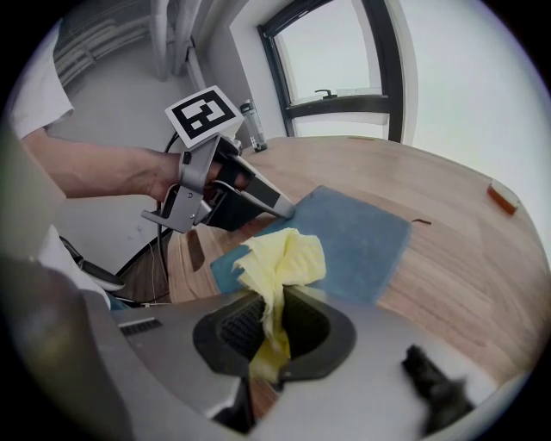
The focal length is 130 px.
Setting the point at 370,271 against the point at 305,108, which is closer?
the point at 370,271

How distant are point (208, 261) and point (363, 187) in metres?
0.29

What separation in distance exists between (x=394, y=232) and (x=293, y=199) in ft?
0.54

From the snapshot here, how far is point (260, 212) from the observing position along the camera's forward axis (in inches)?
7.43

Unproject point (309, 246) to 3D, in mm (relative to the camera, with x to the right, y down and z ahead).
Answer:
(28, 23, 109)

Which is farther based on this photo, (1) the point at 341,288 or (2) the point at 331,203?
(2) the point at 331,203

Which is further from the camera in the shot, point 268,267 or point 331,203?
point 331,203

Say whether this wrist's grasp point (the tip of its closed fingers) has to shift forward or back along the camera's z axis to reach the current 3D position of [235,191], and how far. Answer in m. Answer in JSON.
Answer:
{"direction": "forward", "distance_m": 0.032}

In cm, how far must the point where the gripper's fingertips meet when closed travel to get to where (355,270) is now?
8.1

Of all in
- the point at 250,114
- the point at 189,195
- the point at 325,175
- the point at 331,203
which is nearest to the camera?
the point at 189,195

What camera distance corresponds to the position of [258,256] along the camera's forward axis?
9.7 centimetres

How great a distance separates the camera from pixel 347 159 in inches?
12.02

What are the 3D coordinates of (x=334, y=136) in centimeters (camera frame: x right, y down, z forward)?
(27.7, -40.3, 53.7)

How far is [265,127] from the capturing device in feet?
3.25

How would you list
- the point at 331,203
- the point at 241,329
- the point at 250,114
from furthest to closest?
the point at 250,114, the point at 331,203, the point at 241,329

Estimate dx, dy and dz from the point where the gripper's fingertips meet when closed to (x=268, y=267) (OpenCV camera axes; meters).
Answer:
(0.000, -0.017, -0.011)

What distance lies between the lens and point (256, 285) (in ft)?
0.28

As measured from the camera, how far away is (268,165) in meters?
0.41

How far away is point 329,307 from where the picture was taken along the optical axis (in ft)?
0.21

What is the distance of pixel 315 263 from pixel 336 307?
0.04 m

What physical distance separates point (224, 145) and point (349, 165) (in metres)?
0.28

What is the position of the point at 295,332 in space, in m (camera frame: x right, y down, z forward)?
(0.014, 0.086, 0.081)

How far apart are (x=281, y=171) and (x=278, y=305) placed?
1.046ft

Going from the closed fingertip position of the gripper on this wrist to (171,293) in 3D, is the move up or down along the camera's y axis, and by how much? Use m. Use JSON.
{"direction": "down", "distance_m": 0.060}

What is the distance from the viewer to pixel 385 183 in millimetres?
196

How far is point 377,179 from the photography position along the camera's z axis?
21.1 centimetres

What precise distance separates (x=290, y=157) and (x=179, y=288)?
0.46 m
